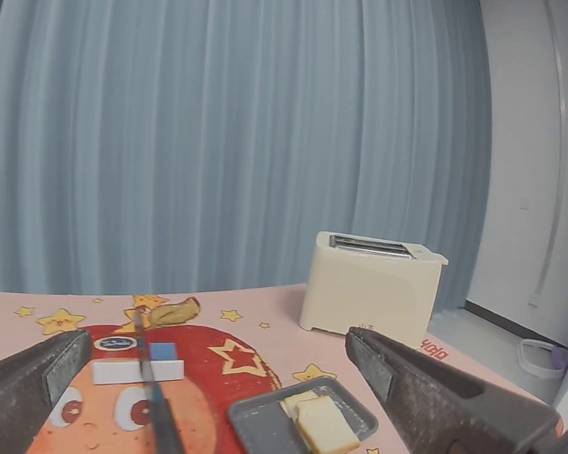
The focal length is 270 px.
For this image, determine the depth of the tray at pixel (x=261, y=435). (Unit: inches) 10.3 inches.
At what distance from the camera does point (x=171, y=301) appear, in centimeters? 51.5 centimeters.
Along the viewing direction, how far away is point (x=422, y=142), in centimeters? 157.2 centimeters.
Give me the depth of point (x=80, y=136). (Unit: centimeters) 73.6 centimeters.
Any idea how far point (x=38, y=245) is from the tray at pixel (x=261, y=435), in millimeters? 977 millimeters.
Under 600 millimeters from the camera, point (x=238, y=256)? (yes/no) No.
